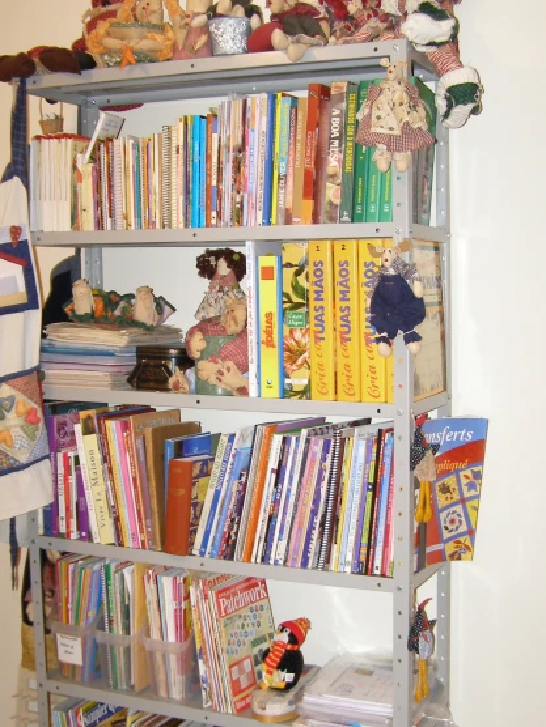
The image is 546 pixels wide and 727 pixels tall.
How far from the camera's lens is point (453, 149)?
182 centimetres

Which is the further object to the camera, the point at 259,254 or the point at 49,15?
the point at 49,15

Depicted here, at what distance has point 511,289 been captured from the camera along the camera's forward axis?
5.87 ft

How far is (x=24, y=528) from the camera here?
1893 millimetres

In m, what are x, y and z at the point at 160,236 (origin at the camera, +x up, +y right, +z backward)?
(0.26, -0.23, -1.71)

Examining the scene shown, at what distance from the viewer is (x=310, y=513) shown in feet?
5.35

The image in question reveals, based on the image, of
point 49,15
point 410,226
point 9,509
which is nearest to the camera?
point 410,226

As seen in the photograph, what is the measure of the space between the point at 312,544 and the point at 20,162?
105 centimetres

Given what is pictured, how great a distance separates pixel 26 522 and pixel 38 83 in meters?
0.97

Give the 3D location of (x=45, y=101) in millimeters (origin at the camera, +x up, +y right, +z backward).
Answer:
(693, -602, -2229)

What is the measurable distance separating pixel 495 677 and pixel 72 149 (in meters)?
1.50

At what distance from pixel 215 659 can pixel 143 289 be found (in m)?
0.83

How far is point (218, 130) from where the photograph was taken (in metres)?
1.69

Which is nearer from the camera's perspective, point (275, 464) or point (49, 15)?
point (275, 464)

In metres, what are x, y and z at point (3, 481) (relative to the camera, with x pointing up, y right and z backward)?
(-0.26, -0.58, -1.78)

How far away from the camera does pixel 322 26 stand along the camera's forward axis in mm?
1546

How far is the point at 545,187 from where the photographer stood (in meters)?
1.75

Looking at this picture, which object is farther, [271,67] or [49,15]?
[49,15]

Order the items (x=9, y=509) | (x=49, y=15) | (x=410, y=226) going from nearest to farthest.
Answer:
(x=410, y=226), (x=9, y=509), (x=49, y=15)

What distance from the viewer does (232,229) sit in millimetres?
1632

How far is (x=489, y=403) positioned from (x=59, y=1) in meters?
1.51

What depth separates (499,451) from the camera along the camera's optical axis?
1.81 meters

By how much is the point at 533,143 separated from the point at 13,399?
48.2 inches
